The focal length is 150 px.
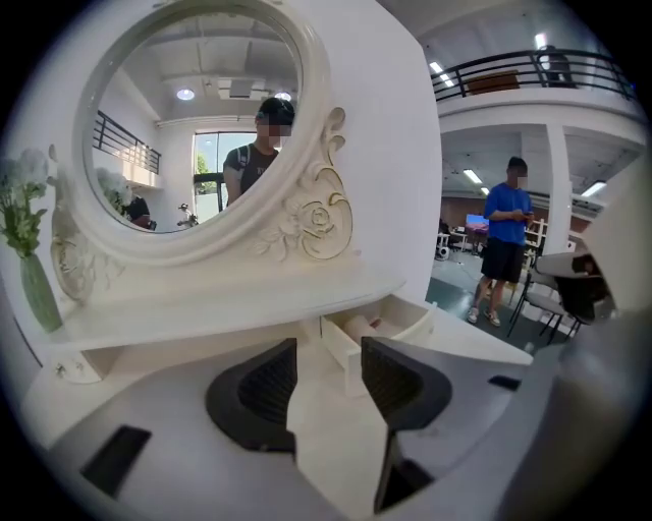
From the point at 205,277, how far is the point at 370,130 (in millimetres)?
499

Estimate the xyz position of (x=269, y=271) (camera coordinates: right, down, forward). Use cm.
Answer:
(-10.6, 1.9, 26.6)

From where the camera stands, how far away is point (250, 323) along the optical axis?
151mm

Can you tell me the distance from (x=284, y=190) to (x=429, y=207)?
58.8 cm

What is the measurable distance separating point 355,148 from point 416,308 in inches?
14.77

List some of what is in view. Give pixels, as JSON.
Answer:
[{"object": "drawer", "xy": [379, 333]}]

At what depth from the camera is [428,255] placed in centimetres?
62.9

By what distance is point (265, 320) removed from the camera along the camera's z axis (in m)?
0.16

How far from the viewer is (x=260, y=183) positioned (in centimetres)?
20.8

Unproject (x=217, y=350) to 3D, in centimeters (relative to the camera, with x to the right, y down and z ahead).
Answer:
(-18.1, 14.8, 19.6)

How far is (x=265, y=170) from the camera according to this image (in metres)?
0.21

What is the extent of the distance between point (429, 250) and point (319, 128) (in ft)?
2.14

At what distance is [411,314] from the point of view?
9.04 inches

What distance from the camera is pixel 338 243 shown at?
1.019 feet

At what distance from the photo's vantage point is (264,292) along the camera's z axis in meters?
0.21

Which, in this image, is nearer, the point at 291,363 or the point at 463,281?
the point at 291,363

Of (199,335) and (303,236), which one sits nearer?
(199,335)

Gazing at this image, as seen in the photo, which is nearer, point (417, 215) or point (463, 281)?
point (417, 215)
